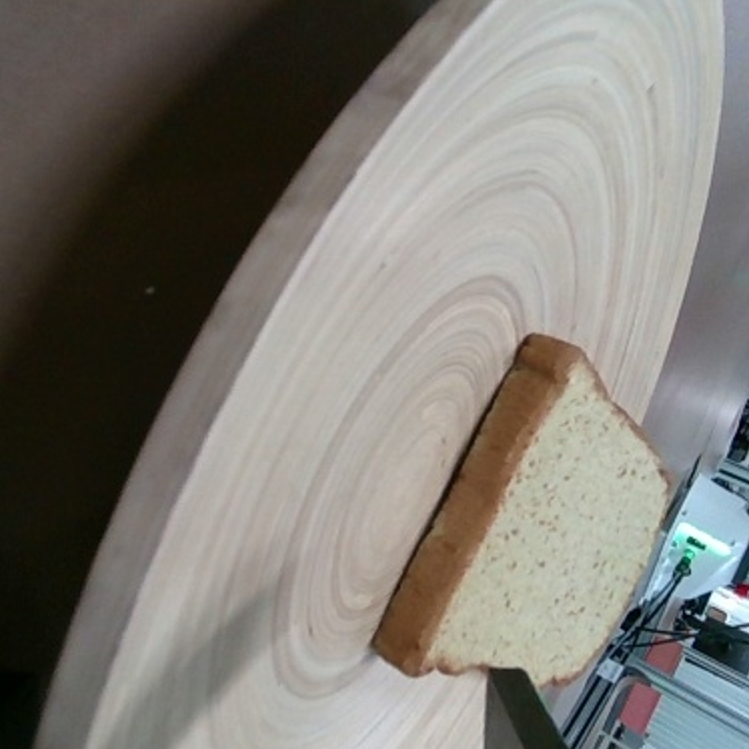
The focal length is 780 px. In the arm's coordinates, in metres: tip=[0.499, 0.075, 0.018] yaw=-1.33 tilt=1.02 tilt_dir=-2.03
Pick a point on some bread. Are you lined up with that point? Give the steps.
Bread: at (531, 557)
Spot straight below the gripper: (237, 664)
Offset right in the image: about 0.119 m
Offset up in the image: about -0.063 m (as if seen from straight overhead; perspective puts the point's pixel above the landing spot)
Image right, in the arm's axes = (cos(yaw), sin(yaw)) = (cos(-1.33), sin(-1.33)) = (0.238, -0.971)
Image up, in the arm's axes = (-sin(yaw), cos(yaw)) = (0.971, 0.238)
Move = offset right * image right + offset up * image up = 0.119 * (0.238, -0.971) + (-0.063) * (0.971, 0.238) = (-0.033, -0.131) m
Goal = tip + move = (0.499, 0.075) + (-0.033, -0.131) = (0.466, -0.056) m
Length of the move = sqrt((-0.033)^2 + (-0.131)^2) = 0.135 m
Lined up (within 0.02 m)? 0.135 >= 0.02, so no
